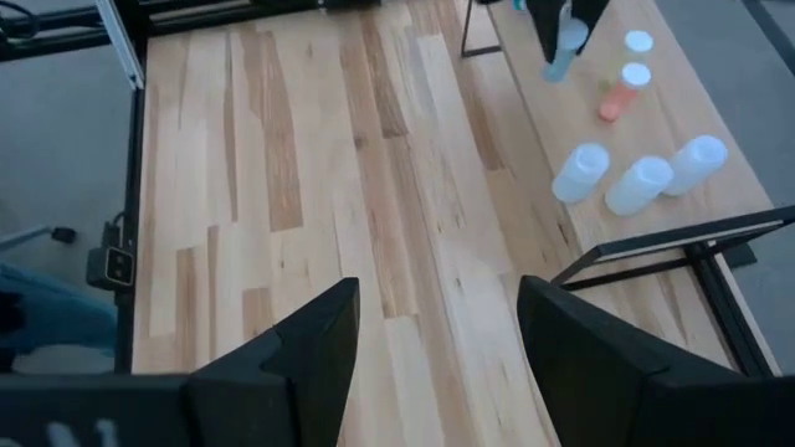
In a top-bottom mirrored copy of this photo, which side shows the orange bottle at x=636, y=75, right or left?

Right

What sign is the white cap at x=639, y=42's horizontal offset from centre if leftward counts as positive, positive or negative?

Negative

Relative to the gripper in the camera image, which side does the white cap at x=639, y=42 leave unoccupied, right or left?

Left

